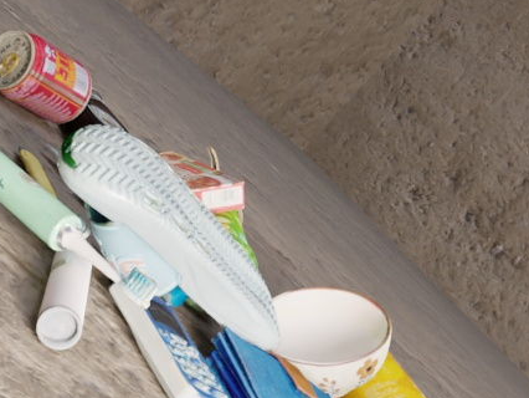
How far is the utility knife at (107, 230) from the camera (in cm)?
95.7
